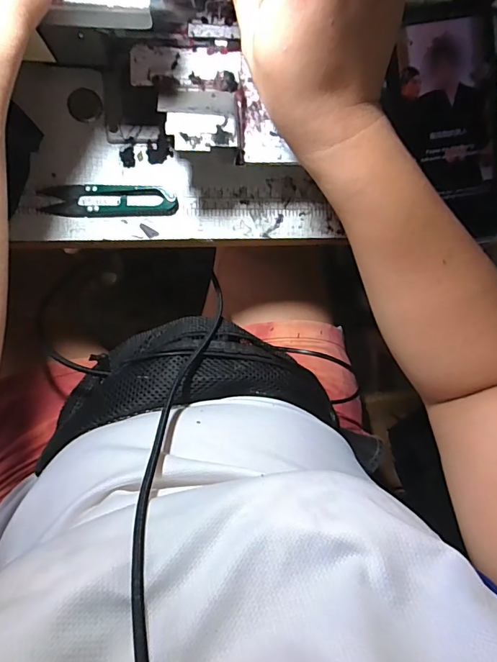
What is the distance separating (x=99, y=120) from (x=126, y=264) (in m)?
0.686

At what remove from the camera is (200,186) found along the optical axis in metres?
0.343

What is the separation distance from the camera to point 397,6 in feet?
0.686

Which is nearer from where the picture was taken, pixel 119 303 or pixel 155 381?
pixel 155 381

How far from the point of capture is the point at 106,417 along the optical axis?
337 millimetres

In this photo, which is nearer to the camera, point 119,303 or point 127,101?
point 127,101

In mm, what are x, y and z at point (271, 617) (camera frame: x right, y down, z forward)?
(10, 125, 187)

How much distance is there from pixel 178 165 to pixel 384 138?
0.172m

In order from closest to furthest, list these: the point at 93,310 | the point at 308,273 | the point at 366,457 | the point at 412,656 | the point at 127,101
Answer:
the point at 412,656, the point at 127,101, the point at 366,457, the point at 308,273, the point at 93,310

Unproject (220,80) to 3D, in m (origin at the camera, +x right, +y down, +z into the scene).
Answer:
(-0.020, -0.173, 0.298)

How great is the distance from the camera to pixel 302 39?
0.642 ft

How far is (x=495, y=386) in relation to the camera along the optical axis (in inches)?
10.29

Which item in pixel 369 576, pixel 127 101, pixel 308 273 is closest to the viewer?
pixel 369 576

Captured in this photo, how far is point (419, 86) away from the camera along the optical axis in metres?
0.314

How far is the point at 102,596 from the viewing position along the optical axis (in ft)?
0.616

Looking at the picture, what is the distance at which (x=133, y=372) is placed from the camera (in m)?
0.351

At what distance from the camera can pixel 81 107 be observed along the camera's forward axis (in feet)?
1.080

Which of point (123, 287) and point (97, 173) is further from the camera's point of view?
point (123, 287)

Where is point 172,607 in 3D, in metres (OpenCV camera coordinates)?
(-0.034, 0.125, 0.194)

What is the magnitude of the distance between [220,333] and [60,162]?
0.602ft

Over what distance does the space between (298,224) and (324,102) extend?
0.143 metres

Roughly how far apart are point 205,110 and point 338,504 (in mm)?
258

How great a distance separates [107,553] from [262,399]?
177 millimetres
